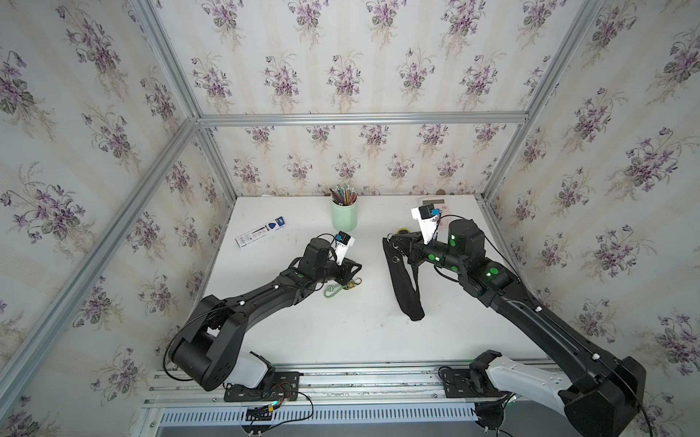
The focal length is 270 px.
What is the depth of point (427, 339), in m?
0.836
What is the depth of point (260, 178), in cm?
120.0
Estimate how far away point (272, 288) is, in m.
0.569
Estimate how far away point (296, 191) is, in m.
1.256
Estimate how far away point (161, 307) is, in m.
0.809
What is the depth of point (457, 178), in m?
1.217
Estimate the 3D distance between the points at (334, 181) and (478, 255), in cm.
78.9
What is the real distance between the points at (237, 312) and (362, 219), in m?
0.750
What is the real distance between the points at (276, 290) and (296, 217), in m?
0.597
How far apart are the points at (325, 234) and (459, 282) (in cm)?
36.8
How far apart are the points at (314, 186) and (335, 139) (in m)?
0.261
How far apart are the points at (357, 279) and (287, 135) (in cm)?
62.0
